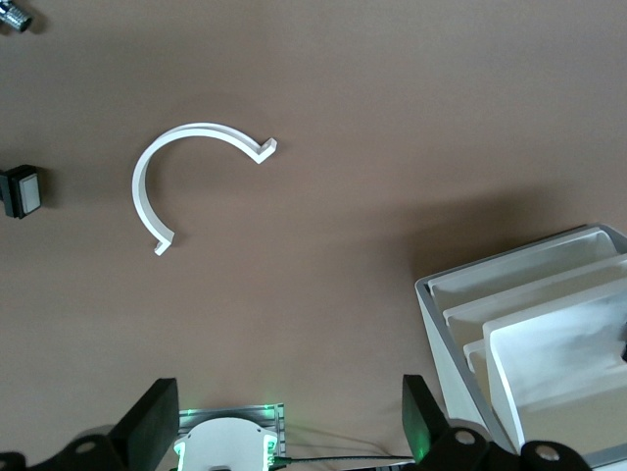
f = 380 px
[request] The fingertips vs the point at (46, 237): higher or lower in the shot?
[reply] Lower.
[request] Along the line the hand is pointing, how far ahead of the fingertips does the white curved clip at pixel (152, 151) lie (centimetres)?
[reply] 24.9
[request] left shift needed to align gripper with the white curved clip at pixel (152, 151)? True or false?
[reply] True.
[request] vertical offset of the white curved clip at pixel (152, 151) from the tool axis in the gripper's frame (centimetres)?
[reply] 13.4 up
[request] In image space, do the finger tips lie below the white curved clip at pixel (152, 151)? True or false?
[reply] True.
